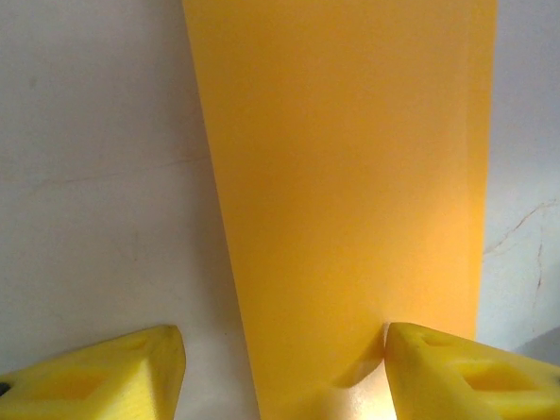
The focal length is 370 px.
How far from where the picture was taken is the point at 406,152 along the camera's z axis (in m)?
0.105

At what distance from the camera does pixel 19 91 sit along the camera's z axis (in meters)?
0.067

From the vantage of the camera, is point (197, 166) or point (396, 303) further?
point (396, 303)

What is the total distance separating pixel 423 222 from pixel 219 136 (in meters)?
0.068

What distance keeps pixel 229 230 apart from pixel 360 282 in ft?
0.141

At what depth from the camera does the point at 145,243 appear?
0.084m

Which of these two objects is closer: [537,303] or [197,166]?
[197,166]

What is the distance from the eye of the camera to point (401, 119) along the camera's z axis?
10.2 cm

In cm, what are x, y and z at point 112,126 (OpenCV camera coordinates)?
(-3.4, -1.7, 7.5)

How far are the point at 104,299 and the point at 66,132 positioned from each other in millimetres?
38

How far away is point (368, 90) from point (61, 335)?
0.309ft

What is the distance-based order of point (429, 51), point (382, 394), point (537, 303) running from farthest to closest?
point (537, 303) → point (382, 394) → point (429, 51)

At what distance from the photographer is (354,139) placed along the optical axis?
0.097m

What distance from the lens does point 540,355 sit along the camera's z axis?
0.167 metres

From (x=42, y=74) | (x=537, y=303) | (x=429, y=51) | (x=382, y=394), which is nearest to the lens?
(x=42, y=74)

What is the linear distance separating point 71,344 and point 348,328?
2.87 inches

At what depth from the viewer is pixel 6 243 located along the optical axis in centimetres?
7.3

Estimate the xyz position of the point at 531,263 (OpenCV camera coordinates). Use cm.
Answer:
(9.9, 2.1, 14.6)

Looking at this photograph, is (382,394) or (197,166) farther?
(382,394)

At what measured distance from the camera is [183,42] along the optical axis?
7.6cm

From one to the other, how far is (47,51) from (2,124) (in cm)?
1.6

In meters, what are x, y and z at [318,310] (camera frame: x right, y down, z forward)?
(0.011, 0.028, 0.104)

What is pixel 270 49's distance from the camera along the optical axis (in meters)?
0.083
